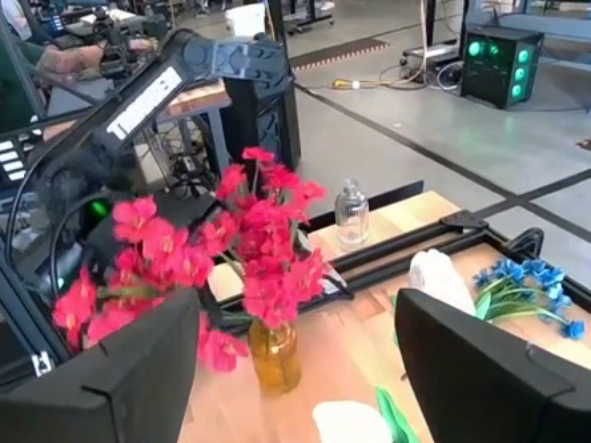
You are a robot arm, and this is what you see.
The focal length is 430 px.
If the gripper's shell got scuffed by the white bloom, which side, right or left in the camera's view, would the scuff least likely be on?
a: left
b: right
Answer:
a
Printed on a clear overhead transparency and flipped over, which side of the white bloom would the red blooms show up on, right or left?
a: left
b: right
Answer:
b
To touch the white bloom, would the camera have to travel farther than the red blooms is from it?
a: yes
b: no
Answer:
b
If the two were slid sideways, each keeping its distance from the camera, until they overlapped in the picture, which of the white bloom or the red blooms would be on top?
a: the white bloom
b: the red blooms
Answer:
a
